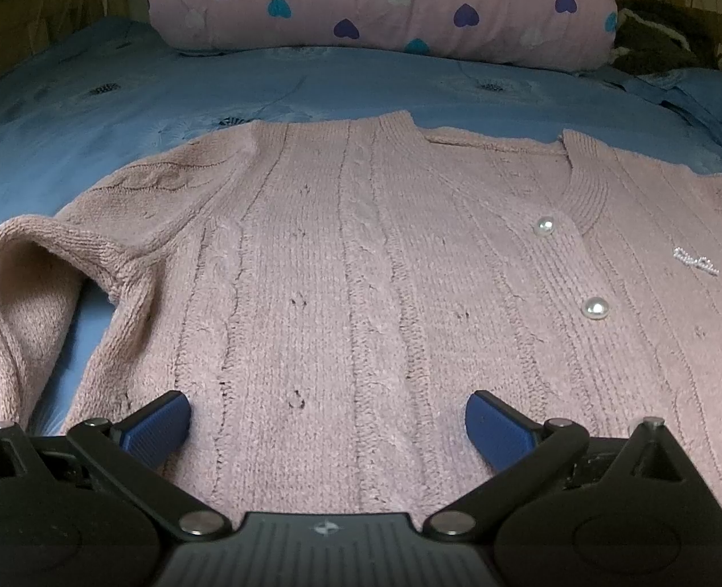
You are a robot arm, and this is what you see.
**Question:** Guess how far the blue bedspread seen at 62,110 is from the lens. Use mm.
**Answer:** 495 millimetres

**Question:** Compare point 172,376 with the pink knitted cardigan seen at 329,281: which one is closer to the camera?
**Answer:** point 172,376

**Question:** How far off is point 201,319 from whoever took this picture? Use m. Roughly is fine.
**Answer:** 0.18 metres

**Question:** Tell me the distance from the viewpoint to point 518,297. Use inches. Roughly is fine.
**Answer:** 8 inches

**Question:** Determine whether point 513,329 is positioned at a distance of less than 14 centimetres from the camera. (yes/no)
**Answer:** no

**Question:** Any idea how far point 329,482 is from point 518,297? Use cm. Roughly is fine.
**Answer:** 12 centimetres

